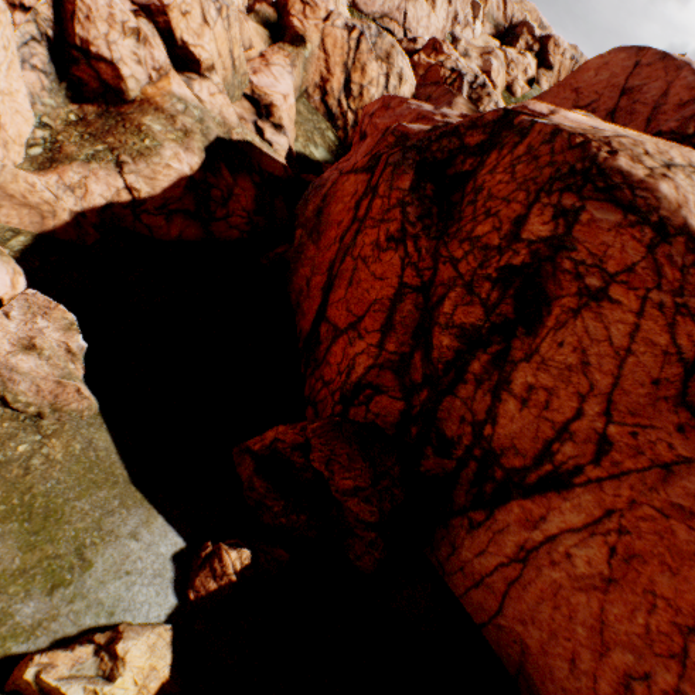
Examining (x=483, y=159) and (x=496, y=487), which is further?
(x=483, y=159)

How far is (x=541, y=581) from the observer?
11328mm

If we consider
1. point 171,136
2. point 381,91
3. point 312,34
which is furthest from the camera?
point 381,91

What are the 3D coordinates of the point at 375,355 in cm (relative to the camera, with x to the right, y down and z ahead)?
(89, 20, 1347)

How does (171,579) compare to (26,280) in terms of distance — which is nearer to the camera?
(171,579)

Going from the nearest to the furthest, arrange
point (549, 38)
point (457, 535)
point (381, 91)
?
point (457, 535) < point (381, 91) < point (549, 38)

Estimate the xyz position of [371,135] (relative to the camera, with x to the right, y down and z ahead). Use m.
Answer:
(1.11, -9.32, 19.12)

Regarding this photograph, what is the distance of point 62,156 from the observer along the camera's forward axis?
17.0 m

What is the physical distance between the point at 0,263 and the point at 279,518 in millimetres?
10365

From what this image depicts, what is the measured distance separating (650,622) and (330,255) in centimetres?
1365

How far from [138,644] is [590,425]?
34.5 feet

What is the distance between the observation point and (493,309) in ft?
37.9

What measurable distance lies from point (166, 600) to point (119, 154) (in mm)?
15644

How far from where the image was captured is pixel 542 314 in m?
11.1

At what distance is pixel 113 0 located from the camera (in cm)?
1722

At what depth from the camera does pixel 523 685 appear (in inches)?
441

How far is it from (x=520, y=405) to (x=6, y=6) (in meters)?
20.1

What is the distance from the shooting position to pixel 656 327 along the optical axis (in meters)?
10.0

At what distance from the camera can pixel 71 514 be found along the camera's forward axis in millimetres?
10368

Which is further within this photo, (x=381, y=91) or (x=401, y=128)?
(x=381, y=91)

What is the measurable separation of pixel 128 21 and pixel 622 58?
34.9 m

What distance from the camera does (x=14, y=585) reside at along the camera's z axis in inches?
360

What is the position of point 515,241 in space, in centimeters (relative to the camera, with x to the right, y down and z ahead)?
(434, -274, 1117)
